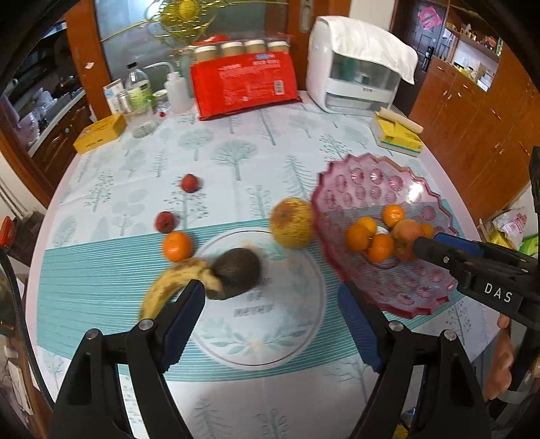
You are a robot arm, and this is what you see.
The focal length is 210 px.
farther from lens, the red package at (244, 84) or the dark avocado at (236, 272): the red package
the spotted banana at (168, 290) z-depth: 23.8 cm
lens-to-red apple at (407, 239) distance: 25.6 cm
more distant of the point at (420, 273) / the point at (132, 220): the point at (132, 220)
